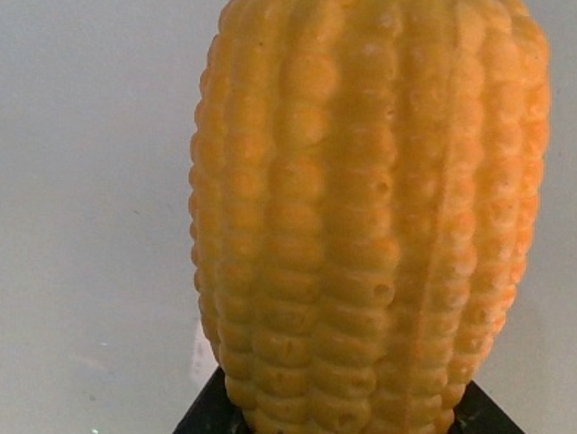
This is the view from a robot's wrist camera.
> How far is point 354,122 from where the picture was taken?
6.4 cm.
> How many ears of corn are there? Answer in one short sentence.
There is one ear of corn.
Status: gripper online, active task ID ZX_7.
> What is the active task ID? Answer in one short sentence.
The active task ID is ZX_7.
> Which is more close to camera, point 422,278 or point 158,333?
Point 422,278.
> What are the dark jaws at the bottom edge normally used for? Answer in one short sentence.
They are normally used for gripping and holding objects.
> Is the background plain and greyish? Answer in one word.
Yes
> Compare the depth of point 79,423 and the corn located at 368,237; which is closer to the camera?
The corn located at 368,237.
